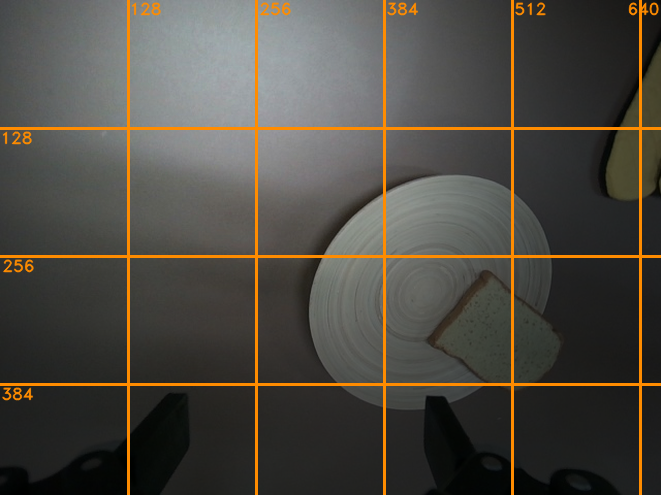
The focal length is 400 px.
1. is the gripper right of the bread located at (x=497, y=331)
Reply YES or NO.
NO
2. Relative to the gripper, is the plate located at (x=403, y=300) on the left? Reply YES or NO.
NO
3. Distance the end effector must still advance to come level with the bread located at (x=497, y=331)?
31.9cm
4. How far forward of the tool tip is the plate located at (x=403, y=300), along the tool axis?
32.4cm
